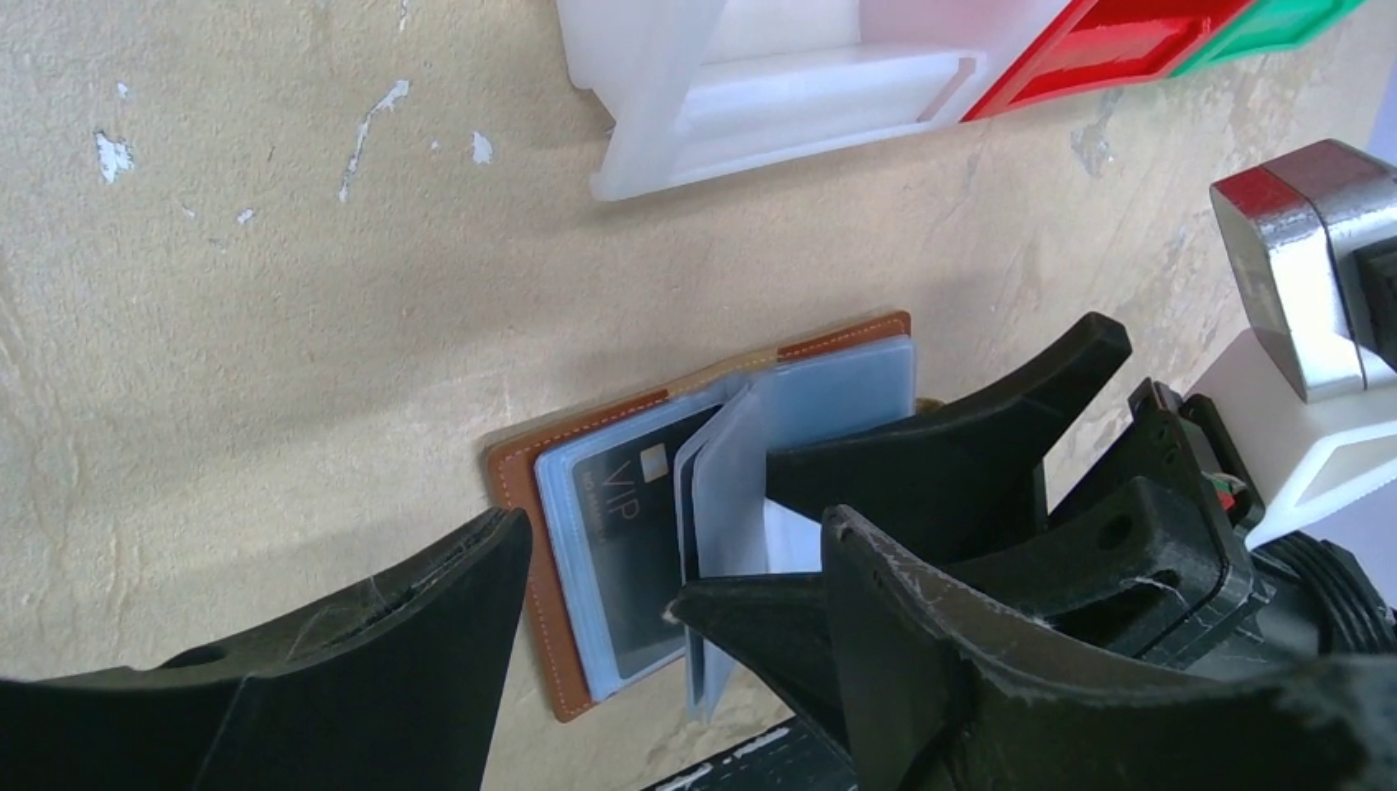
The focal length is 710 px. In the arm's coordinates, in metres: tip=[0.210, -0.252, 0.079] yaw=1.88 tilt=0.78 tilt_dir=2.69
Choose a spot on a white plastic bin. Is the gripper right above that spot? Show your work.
White plastic bin: pixel (740, 83)
Where the gripper would land: (548, 432)
Error right in the picture ≈ 0.031 m
Error up in the picture ≈ 0.089 m
Picture right, in the arm's axes = (cos(yaw), sin(yaw)) = (cos(1.88), sin(1.88)) = (-0.304, 0.953)
Picture up, in the arm's axes = (-sin(yaw), cos(yaw)) = (-0.953, -0.304)
Move = error right × picture right + error up × picture up = 0.031 × (-0.304, 0.953) + 0.089 × (-0.953, -0.304) = (-0.094, 0.002) m
Target = tip + move = (0.210, -0.252) + (-0.094, 0.002) = (0.116, -0.250) m
Length of the move = √((-0.094)² + 0.002²) = 0.094 m
Lined up (within 0.02 m)? 0.094 ≥ 0.02, so no
